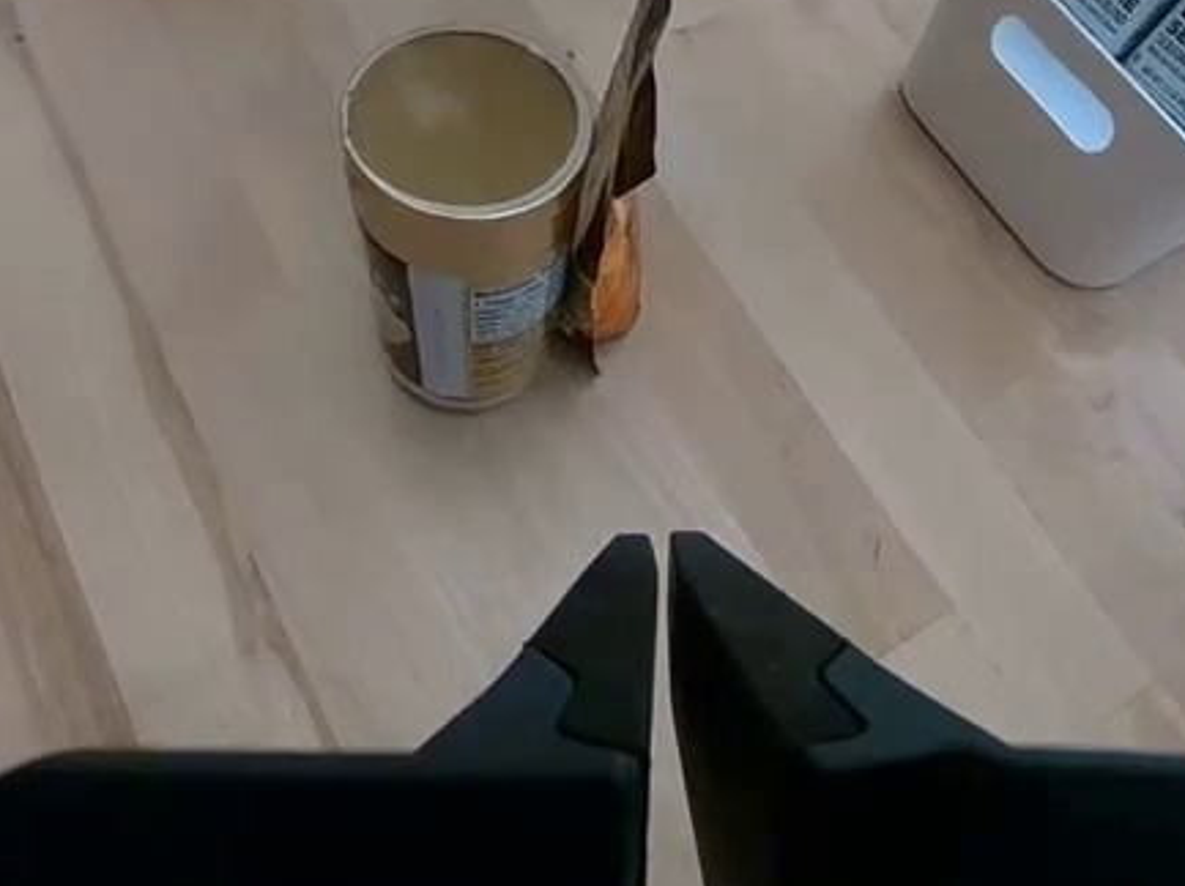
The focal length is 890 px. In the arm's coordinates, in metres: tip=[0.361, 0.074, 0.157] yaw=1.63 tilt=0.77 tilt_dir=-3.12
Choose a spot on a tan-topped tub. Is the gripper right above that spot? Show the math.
Tan-topped tub: pixel (466, 217)
Spot straight below the gripper: (587, 700)
Error right in the image ~ -0.033 m
Error up in the image ~ 0.090 m
Image right, in the arm's axes = (cos(yaw), sin(yaw)) = (cos(1.63), sin(1.63)) = (-0.059, 0.998)
Image up, in the arm's axes = (-sin(yaw), cos(yaw)) = (-0.998, -0.059)
Move = error right * image right + error up * image up = -0.033 * (-0.059, 0.998) + 0.090 * (-0.998, -0.059) = (-0.088, -0.038) m
New position = tip + move = (0.361, 0.074) + (-0.088, -0.038) = (0.273, 0.036) m
Distance to move = sqrt((-0.088)**2 + (-0.038)**2) = 0.096 m
Lined up (within 0.02 m)? 0.096 >= 0.02, so no
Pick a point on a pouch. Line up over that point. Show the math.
Pouch: pixel (625, 162)
Spot straight below the gripper: (587, 700)
Error right in the image ~ 0.003 m
Error up in the image ~ 0.107 m
Image right, in the arm's axes = (cos(yaw), sin(yaw)) = (cos(1.63), sin(1.63)) = (-0.059, 0.998)
Image up, in the arm's axes = (-sin(yaw), cos(yaw)) = (-0.998, -0.059)
Move = error right * image right + error up * image up = 0.003 * (-0.059, 0.998) + 0.107 * (-0.998, -0.059) = (-0.107, -0.003) m
New position = tip + move = (0.361, 0.074) + (-0.107, -0.003) = (0.254, 0.071) m
Distance to move = sqrt((-0.107)**2 + (-0.003)**2) = 0.107 m
Lined up before moving (within 0.02 m)? 0.107 >= 0.02, so no
